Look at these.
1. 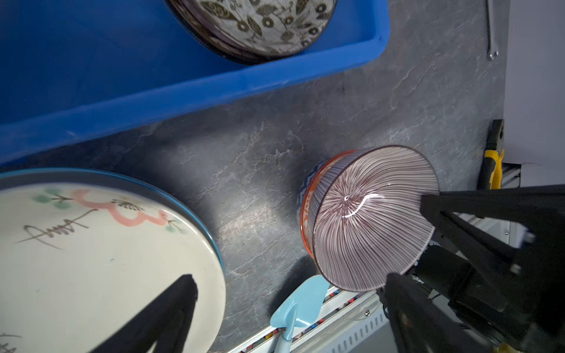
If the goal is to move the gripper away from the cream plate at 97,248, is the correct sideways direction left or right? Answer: Right.
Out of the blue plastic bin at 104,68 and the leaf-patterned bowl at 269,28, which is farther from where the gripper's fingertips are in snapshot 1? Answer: The blue plastic bin.
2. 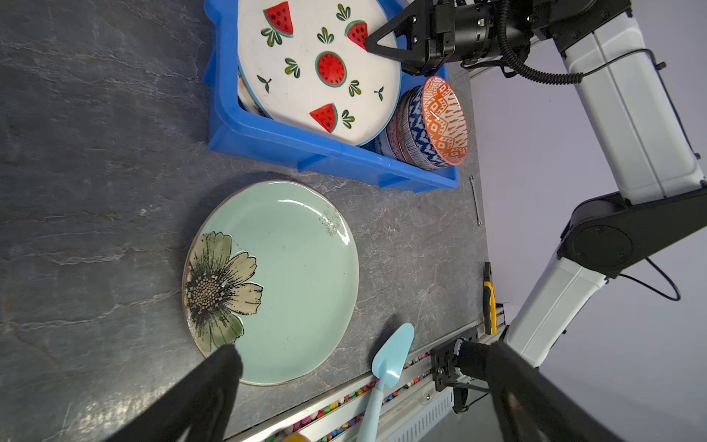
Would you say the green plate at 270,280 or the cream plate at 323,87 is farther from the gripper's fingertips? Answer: The cream plate.
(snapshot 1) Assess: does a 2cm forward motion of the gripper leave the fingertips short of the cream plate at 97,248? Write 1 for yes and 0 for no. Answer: 1
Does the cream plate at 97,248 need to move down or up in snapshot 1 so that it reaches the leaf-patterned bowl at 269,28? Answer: Up.
